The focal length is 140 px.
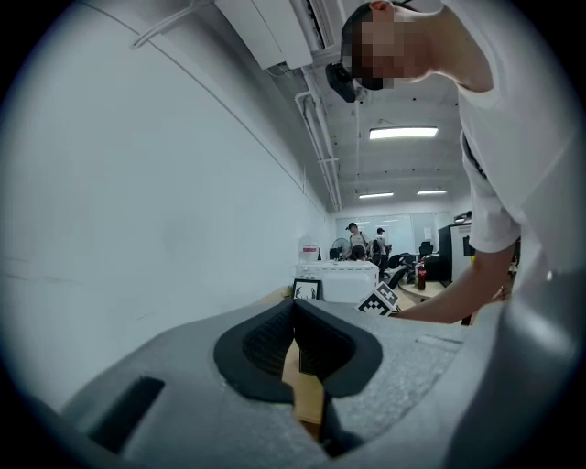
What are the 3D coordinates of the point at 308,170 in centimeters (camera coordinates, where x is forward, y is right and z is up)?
(293.9, 35.7, 138.3)

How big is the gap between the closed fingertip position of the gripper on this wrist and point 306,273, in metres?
0.683

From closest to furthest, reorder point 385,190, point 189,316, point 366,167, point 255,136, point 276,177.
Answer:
point 189,316
point 255,136
point 276,177
point 366,167
point 385,190

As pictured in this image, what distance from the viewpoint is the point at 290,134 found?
6.866 ft

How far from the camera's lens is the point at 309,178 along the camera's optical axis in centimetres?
295.2

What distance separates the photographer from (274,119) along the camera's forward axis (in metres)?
1.564

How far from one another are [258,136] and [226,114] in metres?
0.432

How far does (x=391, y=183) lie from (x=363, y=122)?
322.4 centimetres

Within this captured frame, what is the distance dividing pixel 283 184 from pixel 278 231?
0.619 meters

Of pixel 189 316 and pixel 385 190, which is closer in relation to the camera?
pixel 189 316

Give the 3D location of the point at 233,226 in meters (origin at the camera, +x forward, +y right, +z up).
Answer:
(0.905, -0.399, 0.039)

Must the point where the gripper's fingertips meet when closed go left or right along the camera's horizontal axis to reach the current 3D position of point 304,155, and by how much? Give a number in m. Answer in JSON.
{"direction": "right", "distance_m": 0.256}

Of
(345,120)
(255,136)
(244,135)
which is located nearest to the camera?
(244,135)

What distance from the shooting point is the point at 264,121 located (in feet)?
4.368

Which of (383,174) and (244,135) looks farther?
(383,174)

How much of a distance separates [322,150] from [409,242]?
5.005 meters

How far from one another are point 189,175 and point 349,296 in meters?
1.053

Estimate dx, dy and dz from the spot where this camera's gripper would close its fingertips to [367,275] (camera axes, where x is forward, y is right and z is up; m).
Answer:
(0.541, 0.384, -0.170)

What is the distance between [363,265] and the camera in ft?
2.346

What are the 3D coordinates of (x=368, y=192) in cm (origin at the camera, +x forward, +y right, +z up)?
(504.7, 307.3, 159.6)

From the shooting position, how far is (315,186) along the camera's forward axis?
3.491 meters

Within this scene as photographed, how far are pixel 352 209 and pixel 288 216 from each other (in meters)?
4.367

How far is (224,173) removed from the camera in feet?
2.716

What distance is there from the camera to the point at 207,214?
2.334 feet

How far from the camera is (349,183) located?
4.746 m

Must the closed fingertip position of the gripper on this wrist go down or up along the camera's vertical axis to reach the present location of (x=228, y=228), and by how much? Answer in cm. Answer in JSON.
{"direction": "up", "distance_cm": 7.8}
